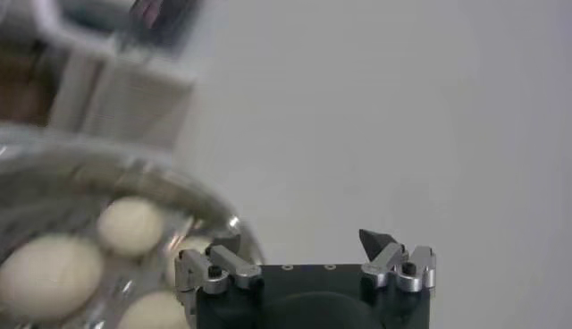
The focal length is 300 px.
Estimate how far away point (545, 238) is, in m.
0.342
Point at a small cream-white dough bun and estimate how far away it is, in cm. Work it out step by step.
Location: (130, 222)
Endpoints: (110, 205), (152, 247)
Span in pixels = √((152 - 110)² + (247 - 205)²) = 59 px
True span ≈ 7.4 cm
Distance = focal length · true span / span in pixels = 300 · 7.4 / 59 = 37.6 cm
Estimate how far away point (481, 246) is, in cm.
38.2
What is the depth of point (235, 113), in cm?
74.3
